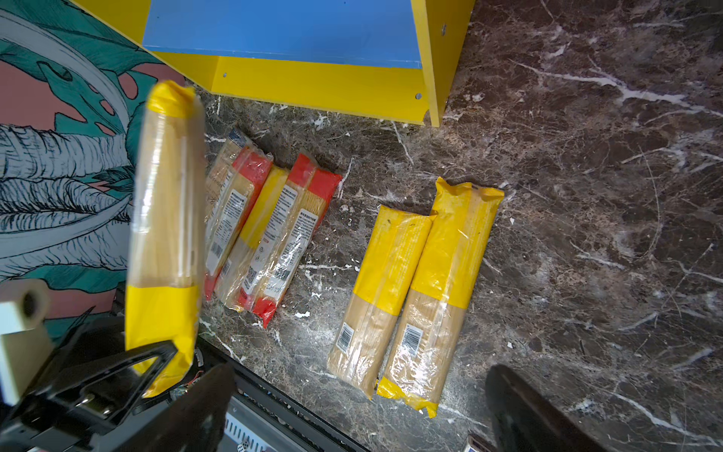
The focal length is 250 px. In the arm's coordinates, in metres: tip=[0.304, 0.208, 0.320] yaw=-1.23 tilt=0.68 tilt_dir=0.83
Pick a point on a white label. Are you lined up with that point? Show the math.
White label: at (234, 206)
Going straight down, the gripper lands at: (430, 296)
Gap right in the picture ≈ -0.341 m
Gap up in the picture ≈ 0.137 m
Picture right, in the arm's axes = (cos(yaw), sin(yaw)) = (cos(-1.23), sin(-1.23)) = (0.334, -0.942)
Picture up, in the arm's axes = (-sin(yaw), cos(yaw)) = (0.942, 0.334)
Move = gap right × picture right + gap up × picture up = -0.341 × (0.334, -0.942) + 0.137 × (0.942, 0.334) = (0.015, 0.367) m
Target = tip + move = (0.304, 0.208) + (0.015, 0.367) = (0.319, 0.575) m
Length of the move = √(0.015² + 0.367²) = 0.367 m
Lined up (within 0.02 m)? 0.367 ≥ 0.02, so no
